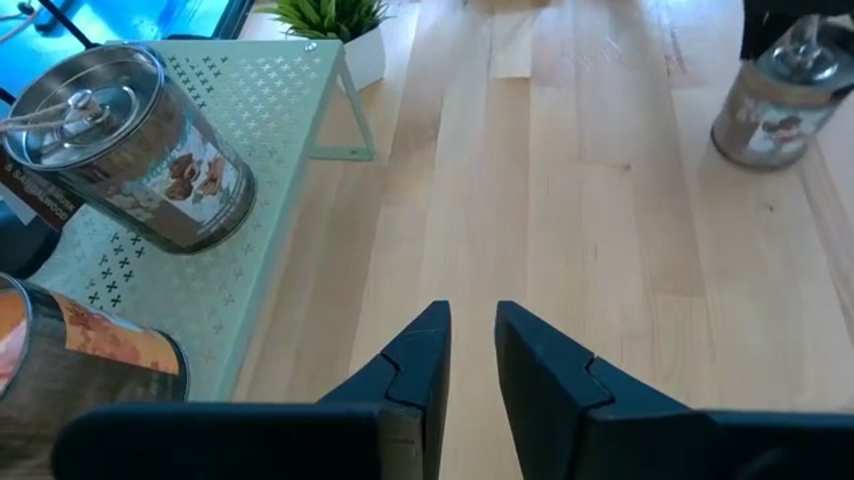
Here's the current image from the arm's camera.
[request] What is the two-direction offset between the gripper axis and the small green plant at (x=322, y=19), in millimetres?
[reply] left by 114, then up by 117
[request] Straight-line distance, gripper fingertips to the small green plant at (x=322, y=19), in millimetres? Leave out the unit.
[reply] 393
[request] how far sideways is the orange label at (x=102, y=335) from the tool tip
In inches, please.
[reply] left by 5.8
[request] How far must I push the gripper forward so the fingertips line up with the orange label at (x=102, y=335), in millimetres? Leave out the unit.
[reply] 58
